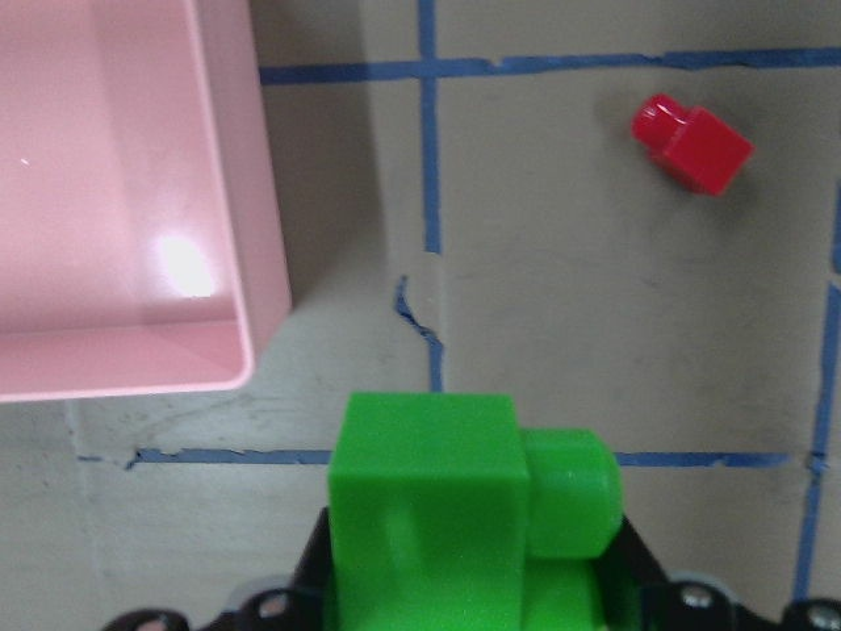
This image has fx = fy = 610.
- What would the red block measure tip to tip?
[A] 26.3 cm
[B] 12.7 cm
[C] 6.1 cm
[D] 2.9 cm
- [C] 6.1 cm
